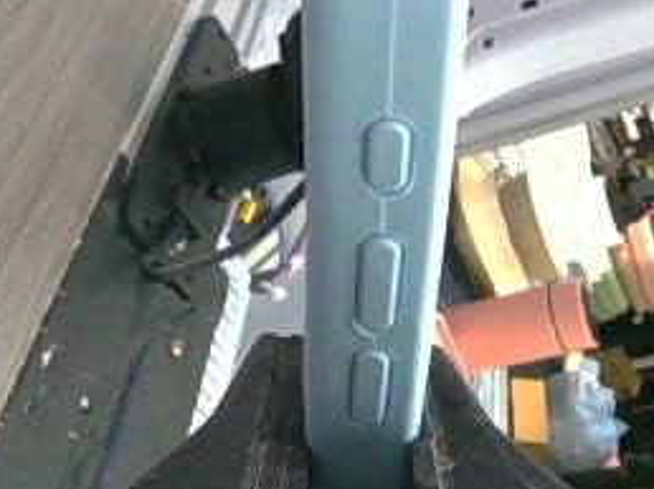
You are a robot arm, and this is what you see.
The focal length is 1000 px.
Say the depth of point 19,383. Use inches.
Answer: 16.1 in
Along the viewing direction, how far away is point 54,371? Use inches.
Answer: 16.9 in
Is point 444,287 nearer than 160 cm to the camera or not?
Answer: Yes
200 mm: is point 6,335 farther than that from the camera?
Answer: Yes
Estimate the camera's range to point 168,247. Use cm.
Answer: 51.8 cm
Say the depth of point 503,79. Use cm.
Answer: 48.2 cm
